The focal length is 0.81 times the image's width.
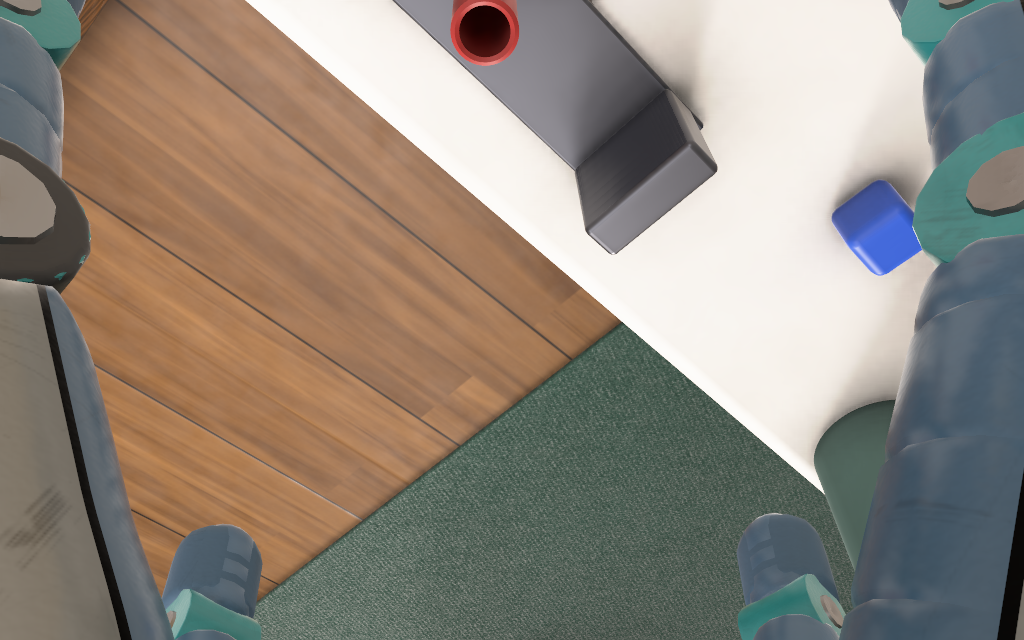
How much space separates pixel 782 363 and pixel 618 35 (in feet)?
0.736

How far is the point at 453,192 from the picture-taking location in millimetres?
1225

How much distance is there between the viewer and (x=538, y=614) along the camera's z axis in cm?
182.3

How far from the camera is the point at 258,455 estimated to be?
153.3 centimetres

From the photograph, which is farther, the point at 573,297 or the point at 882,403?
the point at 573,297

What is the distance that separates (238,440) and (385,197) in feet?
1.889

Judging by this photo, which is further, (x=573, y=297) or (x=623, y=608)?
(x=623, y=608)

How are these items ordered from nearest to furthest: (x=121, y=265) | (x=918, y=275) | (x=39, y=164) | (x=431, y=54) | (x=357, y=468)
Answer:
1. (x=39, y=164)
2. (x=431, y=54)
3. (x=918, y=275)
4. (x=121, y=265)
5. (x=357, y=468)

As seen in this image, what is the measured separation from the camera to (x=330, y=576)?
5.668 ft

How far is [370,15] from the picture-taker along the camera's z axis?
37.0 cm

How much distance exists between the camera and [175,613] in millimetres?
135

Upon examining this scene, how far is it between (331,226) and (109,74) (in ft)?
1.156

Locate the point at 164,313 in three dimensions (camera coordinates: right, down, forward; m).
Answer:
(-0.556, -0.010, 1.340)

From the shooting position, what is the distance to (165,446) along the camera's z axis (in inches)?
59.61

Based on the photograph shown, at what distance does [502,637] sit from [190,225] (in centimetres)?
114.9

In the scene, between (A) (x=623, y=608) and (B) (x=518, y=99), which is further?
(A) (x=623, y=608)

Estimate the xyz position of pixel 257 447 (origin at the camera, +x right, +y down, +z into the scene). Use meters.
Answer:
(-0.462, 0.231, 1.521)

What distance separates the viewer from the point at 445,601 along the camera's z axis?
1787 millimetres

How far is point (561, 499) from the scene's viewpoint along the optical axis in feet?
5.268

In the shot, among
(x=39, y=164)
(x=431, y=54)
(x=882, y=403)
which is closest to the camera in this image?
(x=39, y=164)

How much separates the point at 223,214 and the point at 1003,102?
1268mm

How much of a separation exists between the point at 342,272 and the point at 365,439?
0.360m

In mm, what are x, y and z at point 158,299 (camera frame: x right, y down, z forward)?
(-559, -32, 1324)
